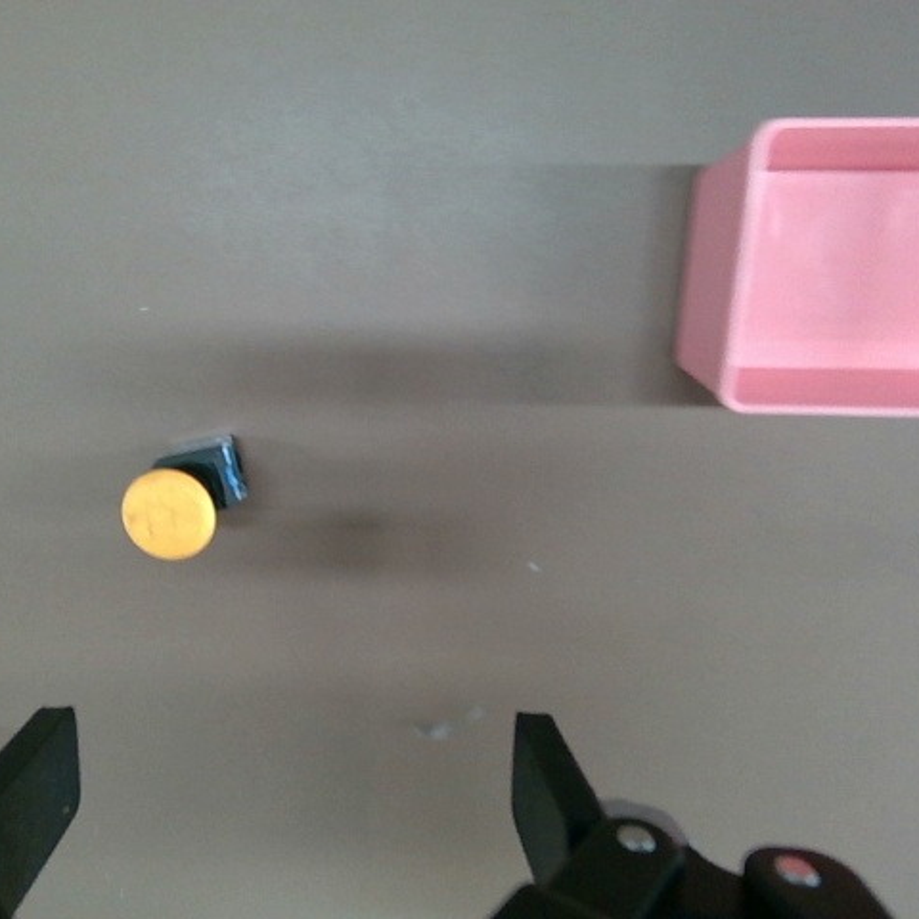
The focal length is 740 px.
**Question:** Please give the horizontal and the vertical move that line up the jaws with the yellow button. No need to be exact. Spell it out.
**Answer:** six centimetres to the left and three centimetres up

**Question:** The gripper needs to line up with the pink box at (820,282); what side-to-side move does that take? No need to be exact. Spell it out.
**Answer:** twenty-three centimetres to the right

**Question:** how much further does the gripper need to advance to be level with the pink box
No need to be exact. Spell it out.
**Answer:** twenty centimetres

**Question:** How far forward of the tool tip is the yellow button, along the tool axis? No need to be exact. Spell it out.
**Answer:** fourteen centimetres

